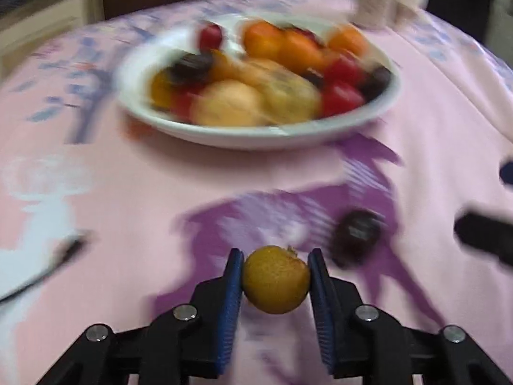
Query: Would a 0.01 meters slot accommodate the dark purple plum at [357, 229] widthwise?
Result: no
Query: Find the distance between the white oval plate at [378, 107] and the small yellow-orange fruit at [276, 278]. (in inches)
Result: 5.5 inches
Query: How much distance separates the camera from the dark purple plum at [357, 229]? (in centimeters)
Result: 14.0 centimeters
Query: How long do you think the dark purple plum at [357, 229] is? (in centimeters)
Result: 3.4 centimeters
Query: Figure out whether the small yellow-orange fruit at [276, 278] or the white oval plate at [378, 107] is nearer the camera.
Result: the small yellow-orange fruit
